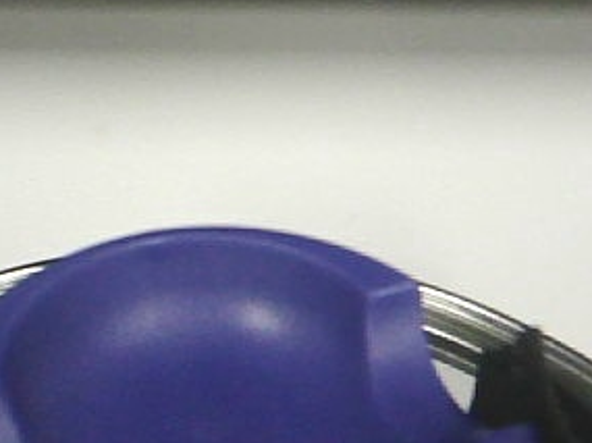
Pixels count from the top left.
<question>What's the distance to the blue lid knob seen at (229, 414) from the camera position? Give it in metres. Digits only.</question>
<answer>0.117</answer>
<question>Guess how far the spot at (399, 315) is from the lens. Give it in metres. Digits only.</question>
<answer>0.117</answer>
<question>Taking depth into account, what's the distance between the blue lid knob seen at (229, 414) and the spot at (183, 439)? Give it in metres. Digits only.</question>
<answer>0.006</answer>
